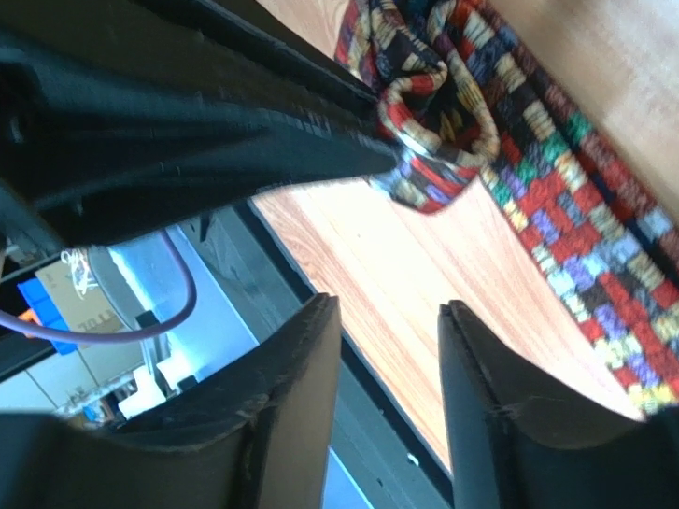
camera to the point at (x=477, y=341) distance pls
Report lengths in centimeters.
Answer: about 10.2 centimetres
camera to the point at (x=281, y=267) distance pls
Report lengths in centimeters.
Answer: about 37.3 centimetres
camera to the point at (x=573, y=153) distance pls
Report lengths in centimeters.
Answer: about 14.1 centimetres
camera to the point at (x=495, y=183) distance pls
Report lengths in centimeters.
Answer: about 16.1 centimetres
